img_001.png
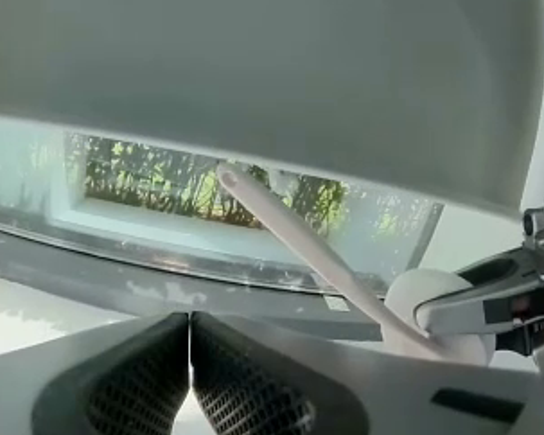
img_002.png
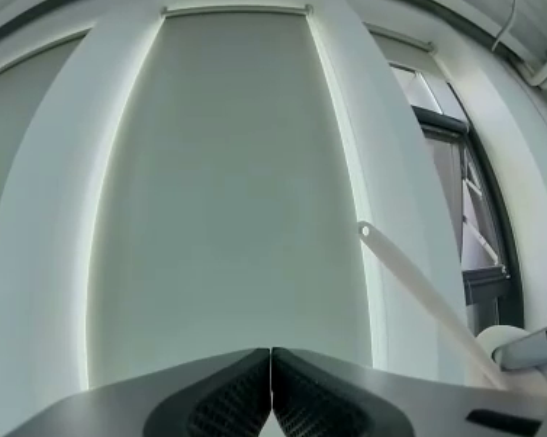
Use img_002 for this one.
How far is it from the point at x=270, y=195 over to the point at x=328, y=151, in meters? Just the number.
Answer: 0.255
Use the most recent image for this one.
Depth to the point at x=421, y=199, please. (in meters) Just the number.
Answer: 0.450
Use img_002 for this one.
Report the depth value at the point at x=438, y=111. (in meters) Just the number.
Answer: 1.164
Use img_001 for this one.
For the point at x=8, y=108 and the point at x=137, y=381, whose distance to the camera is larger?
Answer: point at x=8, y=108
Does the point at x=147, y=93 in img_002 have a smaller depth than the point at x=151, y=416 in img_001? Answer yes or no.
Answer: no
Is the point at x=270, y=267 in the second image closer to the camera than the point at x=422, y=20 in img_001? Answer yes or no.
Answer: no
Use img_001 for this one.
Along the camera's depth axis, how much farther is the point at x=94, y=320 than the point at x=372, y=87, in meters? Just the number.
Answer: 0.116
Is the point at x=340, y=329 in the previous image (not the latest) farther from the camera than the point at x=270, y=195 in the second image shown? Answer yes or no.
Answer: no
